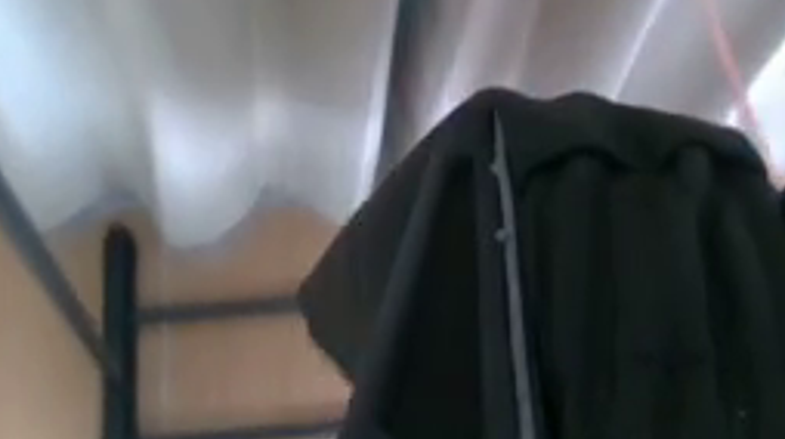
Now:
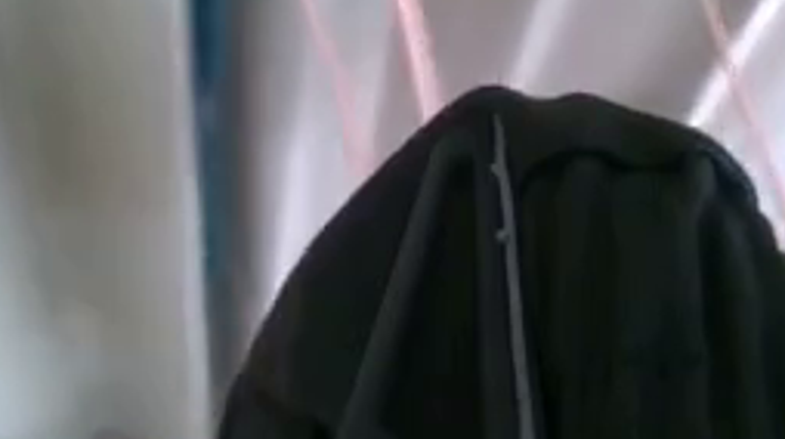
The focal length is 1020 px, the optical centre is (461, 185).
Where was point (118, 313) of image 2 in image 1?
[307, 62]
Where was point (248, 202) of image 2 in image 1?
out of view
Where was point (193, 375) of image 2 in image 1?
[367, 135]
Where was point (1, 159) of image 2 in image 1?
out of view
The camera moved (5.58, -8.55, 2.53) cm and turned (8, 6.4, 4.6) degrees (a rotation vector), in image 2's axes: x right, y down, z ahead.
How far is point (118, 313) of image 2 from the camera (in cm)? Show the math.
Same point in image 1: (307, 62)
Lens distortion: small
Corrected for the turn = (307, 62) rotated by (-8, -6.4, -4.6) degrees = (185, 221)
Parallax in y = 221 − 313 = -92 px
Pixels from centre = 221 − 185 = 36 px
Depth = (focal length × move down − pixels from centre × move ahead) / parallax = (1020 × (-8.55) − 36 × 2.53) / (-92) = (-8721 − 91.08) / (-92) = -8812.08 / (-92) = 95.8 cm
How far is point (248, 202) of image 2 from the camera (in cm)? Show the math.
Same point in image 1: out of view, so can't triangulate
Depth by eye ≈ 79.7 cm
